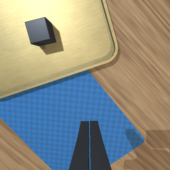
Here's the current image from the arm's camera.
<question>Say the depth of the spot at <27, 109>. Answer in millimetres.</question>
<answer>272 millimetres</answer>
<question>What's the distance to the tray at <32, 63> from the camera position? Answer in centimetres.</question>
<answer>25.0 centimetres</answer>
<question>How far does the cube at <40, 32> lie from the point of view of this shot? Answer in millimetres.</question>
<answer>204 millimetres</answer>
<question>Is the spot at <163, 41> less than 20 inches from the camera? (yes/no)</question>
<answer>Yes</answer>
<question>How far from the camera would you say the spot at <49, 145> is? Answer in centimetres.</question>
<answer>28.6 centimetres</answer>
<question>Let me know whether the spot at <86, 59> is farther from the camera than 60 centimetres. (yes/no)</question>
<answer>No</answer>
